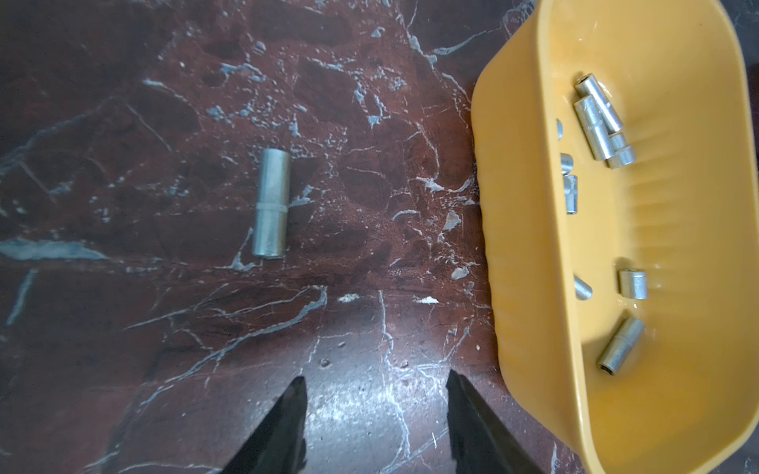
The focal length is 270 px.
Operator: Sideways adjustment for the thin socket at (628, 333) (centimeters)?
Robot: Right by 19.1 centimeters
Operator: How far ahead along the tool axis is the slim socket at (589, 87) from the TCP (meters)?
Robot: 0.158 meters
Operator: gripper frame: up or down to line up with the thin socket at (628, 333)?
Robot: Down
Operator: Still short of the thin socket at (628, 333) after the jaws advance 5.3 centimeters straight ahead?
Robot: Yes
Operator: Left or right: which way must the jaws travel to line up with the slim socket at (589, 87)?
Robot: Right
